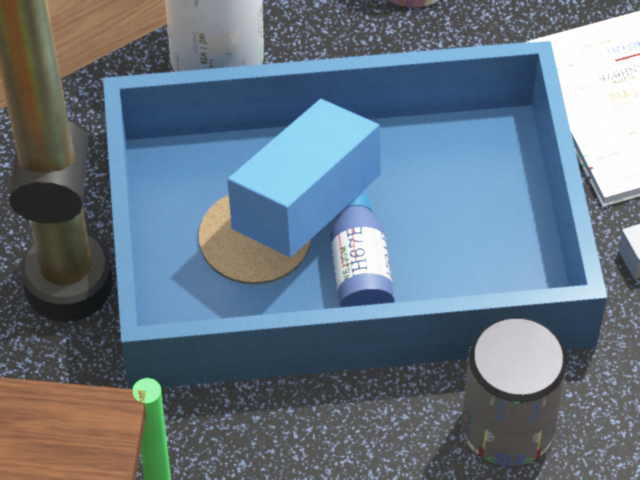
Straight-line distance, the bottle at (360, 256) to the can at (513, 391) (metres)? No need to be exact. 0.2
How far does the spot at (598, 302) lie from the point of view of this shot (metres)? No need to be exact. 1.7
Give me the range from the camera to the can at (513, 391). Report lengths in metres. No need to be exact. 1.6
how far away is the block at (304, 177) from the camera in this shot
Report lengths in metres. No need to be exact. 1.7
